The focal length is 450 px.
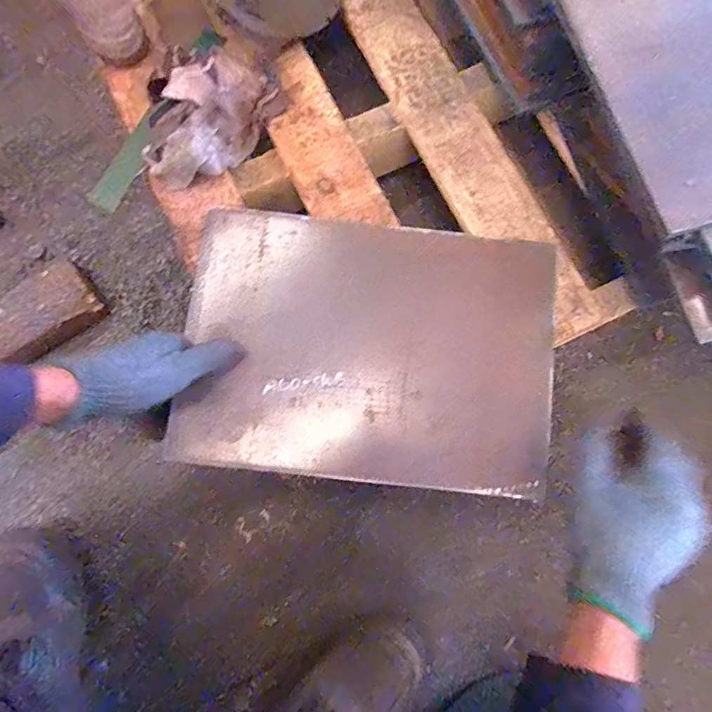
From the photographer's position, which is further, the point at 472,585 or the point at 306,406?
the point at 472,585

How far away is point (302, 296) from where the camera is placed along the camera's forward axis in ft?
1.531

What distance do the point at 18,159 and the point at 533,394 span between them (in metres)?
0.770

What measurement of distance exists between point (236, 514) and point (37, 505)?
0.799ft

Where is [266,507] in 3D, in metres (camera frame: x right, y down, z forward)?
(-0.110, 0.186, 0.553)

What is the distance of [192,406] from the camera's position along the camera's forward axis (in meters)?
0.452

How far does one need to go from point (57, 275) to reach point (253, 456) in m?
0.347

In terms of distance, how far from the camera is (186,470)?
1.838ft

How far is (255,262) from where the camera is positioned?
0.473 metres

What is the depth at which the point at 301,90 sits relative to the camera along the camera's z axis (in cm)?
52.0

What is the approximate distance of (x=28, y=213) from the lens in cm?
62.5

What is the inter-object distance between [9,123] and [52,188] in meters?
0.139

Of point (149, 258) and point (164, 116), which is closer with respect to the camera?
point (164, 116)

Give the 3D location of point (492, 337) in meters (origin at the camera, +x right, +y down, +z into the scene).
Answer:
(0.138, -0.019, 0.456)

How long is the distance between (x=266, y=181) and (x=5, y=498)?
0.499 m

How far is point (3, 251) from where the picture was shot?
2.006 feet

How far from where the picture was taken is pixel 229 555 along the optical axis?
1.774ft

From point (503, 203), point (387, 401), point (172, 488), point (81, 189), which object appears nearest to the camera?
point (387, 401)

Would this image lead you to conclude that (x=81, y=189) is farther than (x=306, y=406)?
Yes

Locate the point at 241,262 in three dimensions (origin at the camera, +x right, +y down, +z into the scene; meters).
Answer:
(-0.120, -0.099, 0.474)

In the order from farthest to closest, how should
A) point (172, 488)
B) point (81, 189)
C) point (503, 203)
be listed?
point (81, 189)
point (172, 488)
point (503, 203)

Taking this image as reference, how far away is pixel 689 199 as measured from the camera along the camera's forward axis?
13.77 inches

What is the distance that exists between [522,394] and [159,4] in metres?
0.639
